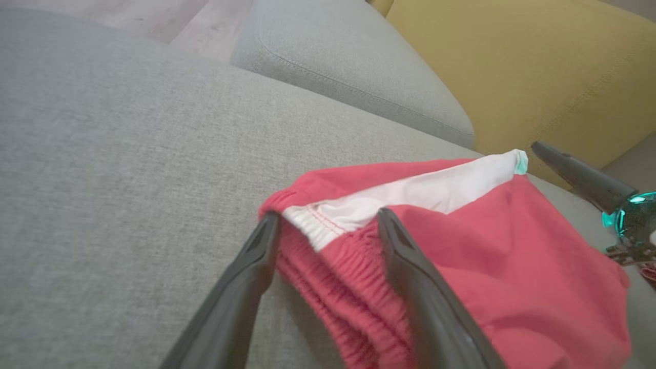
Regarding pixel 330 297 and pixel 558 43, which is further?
pixel 558 43

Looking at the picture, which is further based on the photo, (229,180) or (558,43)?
(558,43)

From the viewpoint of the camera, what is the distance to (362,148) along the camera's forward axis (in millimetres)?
224

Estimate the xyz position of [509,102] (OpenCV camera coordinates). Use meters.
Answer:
(0.430, -0.223, 0.582)

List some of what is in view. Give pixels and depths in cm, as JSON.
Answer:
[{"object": "yellow backrest", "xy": [538, 67], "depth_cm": 53.5}]

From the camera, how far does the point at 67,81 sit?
0.147m

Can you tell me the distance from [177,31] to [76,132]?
1173 millimetres

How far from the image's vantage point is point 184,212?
0.392 ft

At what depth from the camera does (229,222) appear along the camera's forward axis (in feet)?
0.410

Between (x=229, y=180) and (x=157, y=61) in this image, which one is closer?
(x=229, y=180)

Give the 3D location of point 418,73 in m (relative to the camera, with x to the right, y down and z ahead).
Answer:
(0.220, -0.298, 0.601)

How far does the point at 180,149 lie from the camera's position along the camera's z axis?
0.472ft

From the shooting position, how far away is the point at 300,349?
0.101 meters

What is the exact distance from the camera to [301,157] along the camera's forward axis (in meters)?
0.181

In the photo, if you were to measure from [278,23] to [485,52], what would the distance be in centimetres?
56.9

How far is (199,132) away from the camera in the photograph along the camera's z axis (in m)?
0.158

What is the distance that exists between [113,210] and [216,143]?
69mm

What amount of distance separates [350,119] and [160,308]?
23.0cm
